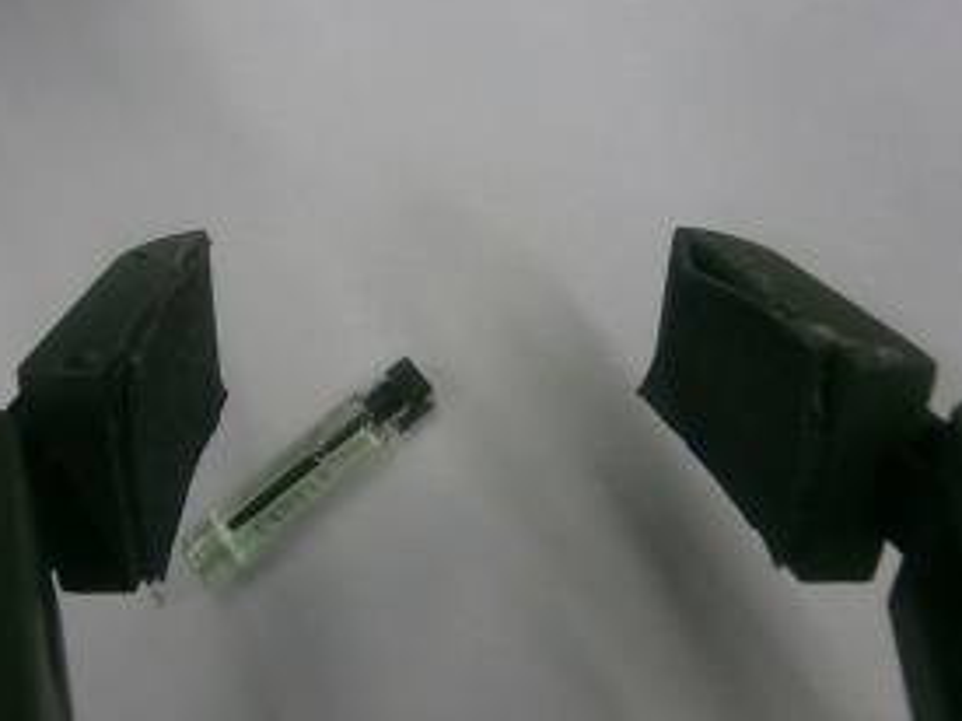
What's the overall length of the vial? (Unit: meters) Tell me briefly. -> 0.053 m, roughly.
Give me the range from the camera to the vial. (Unit: meters) Tell me briefly. -> Maybe 0.133 m.
Am I right that the vial is wider than 0.023 m? -> no
